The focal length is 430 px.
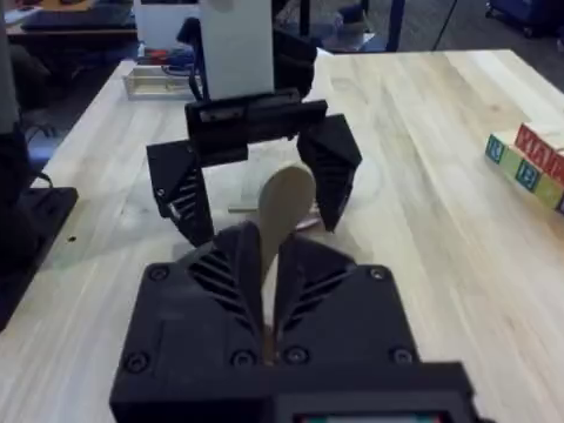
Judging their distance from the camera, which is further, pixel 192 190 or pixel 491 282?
pixel 491 282

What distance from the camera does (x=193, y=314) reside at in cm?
12.2

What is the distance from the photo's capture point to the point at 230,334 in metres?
0.117

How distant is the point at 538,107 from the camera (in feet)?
2.199

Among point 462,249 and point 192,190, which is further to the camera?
point 462,249

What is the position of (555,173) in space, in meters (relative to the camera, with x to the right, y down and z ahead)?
(0.292, -0.041, 0.471)

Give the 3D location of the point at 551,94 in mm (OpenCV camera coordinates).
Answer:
(430, -187, 701)

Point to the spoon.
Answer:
(281, 214)

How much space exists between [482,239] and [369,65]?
0.474 meters

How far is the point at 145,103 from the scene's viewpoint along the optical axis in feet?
2.276

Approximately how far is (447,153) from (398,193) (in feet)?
0.388

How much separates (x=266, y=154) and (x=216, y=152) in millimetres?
188

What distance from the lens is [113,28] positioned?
3.842ft

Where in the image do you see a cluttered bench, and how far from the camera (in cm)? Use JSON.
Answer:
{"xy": [60, 18], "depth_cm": 121.0}

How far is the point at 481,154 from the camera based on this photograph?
1.870 ft

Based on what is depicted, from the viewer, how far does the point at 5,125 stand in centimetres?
33.7

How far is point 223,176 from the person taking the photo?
0.534 metres

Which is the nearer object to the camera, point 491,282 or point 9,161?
point 9,161

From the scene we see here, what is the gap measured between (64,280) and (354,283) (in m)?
0.357
